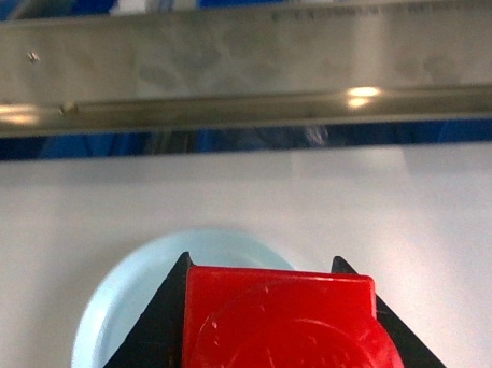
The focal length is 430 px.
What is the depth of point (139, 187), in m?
0.42
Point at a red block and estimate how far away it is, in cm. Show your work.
Location: (289, 344)
Endpoints: (183, 342), (392, 342)
Size in the image = 392 − 183 = 209 px
Real size ≈ 3.2 cm
Distance from the camera = focal length × real size / size in the image = 430 × 3.2 / 209 = 6.6 cm
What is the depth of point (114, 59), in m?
0.30
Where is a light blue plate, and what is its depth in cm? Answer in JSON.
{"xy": [125, 291], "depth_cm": 34.7}
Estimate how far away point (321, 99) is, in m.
0.33
